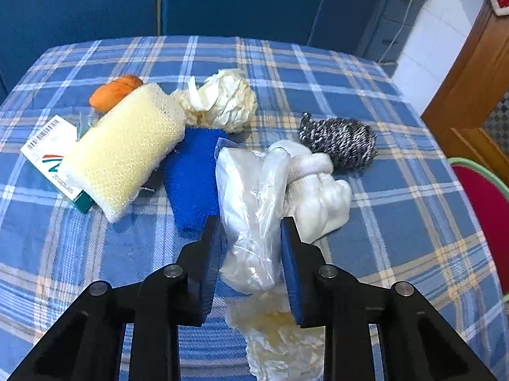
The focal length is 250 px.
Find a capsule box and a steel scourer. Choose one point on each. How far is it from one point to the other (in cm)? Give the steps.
Capsule box: at (50, 157), depth ≈ 14.7 cm
Steel scourer: at (340, 140), depth ≈ 18.7 cm
Difference across the image ≈ 22.3 cm
Depth difference = 18.7 - 14.7 = 4.0 cm
Straight-line distance = √(difference across the image² + depth difference²) = √(22.3² + 4.0²) = 22.7 cm
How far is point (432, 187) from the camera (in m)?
0.215
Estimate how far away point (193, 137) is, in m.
0.170
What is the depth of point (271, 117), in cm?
24.0
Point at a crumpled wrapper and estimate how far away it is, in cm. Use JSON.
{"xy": [278, 340], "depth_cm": 8.8}
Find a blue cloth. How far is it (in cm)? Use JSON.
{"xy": [189, 177], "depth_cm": 15.4}
